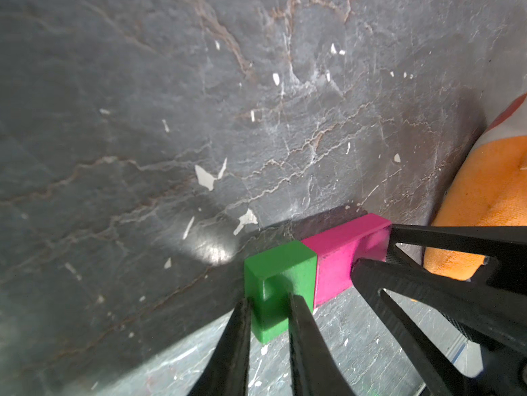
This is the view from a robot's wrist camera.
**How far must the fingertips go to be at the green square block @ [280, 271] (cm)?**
2.4 centimetres.

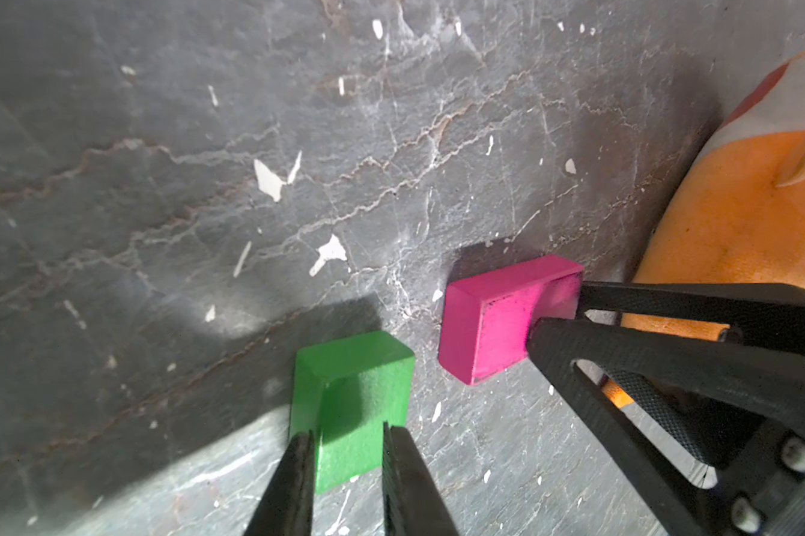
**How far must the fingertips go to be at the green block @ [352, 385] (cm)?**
1.7 centimetres.

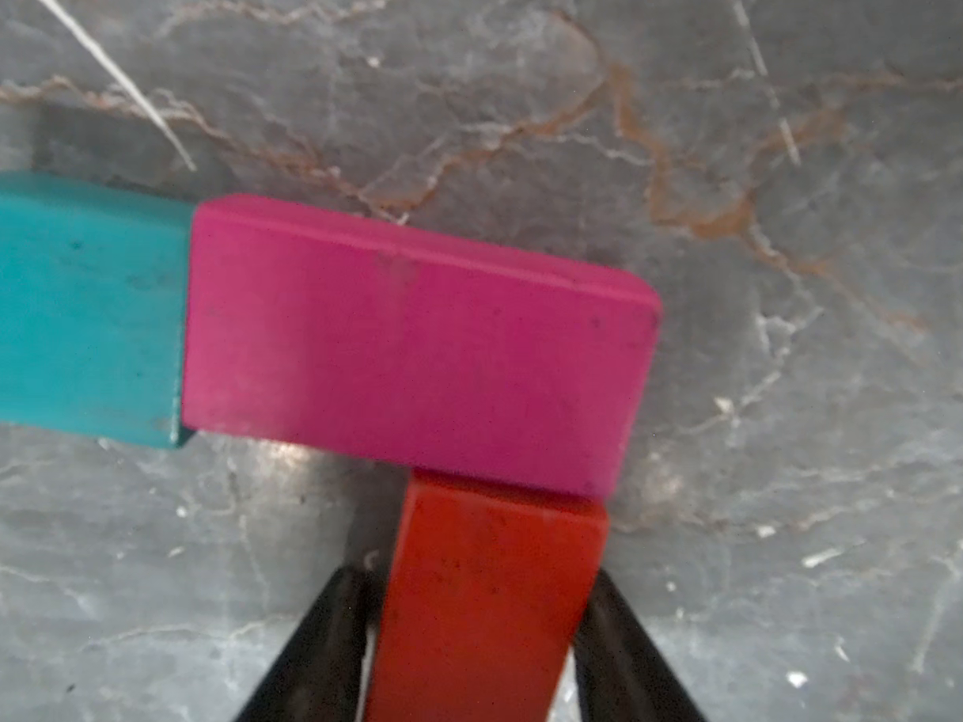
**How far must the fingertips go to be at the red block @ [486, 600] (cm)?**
1.9 centimetres.

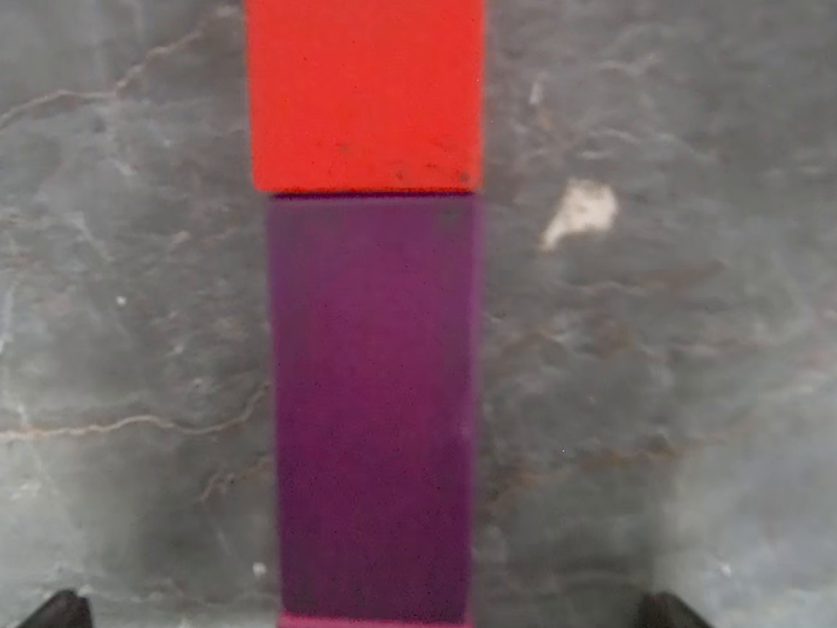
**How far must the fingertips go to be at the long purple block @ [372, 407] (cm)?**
3.9 centimetres.

